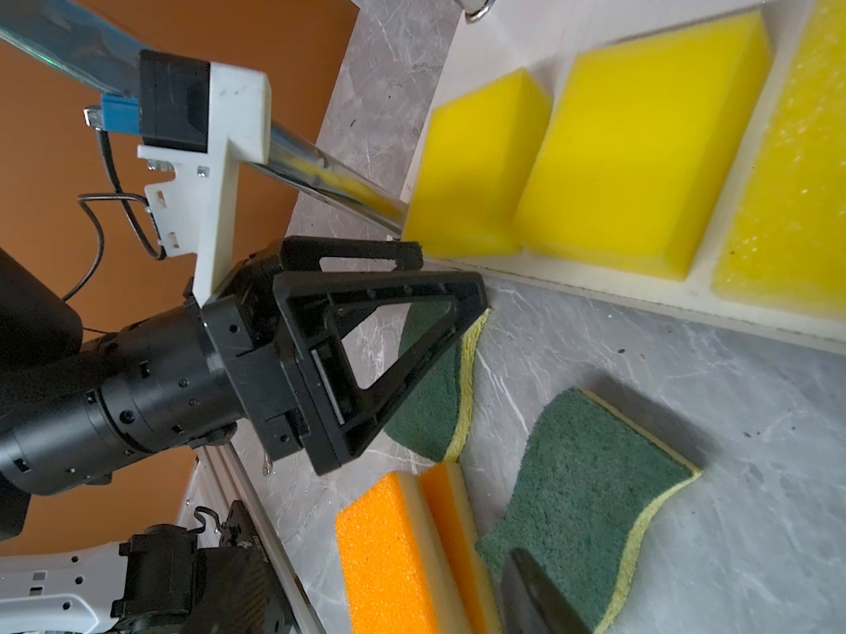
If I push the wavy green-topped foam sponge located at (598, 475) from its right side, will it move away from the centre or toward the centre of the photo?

Toward the centre.

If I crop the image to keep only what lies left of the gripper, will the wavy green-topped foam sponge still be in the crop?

No.

